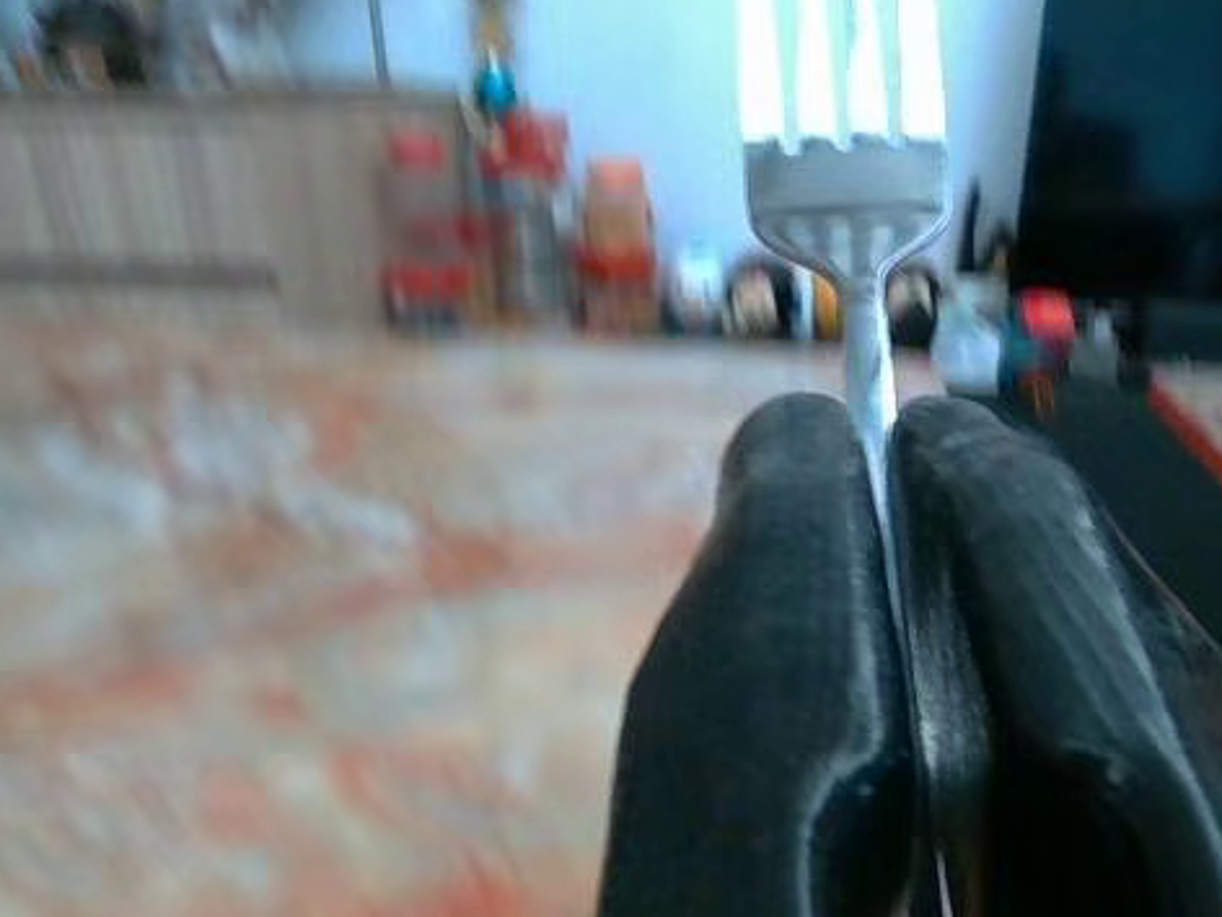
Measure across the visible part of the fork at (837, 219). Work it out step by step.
True size ~ 2.1 cm
Edges: (751, 224), (945, 215)
Size in the image = sqrt((945 - 751)**2 + (224 - 215)**2) = 194 px
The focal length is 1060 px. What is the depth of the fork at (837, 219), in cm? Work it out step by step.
Depth = focal length * true size / size in the image = 1060 * 2.1 / 194 = 11.5 cm
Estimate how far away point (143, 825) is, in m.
0.309
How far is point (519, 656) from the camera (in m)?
0.418
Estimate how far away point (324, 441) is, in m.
0.665
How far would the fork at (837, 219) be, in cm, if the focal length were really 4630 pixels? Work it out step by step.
Depth = focal length * true size / size in the image = 4630 * 2.1 / 194 = 50.1 cm
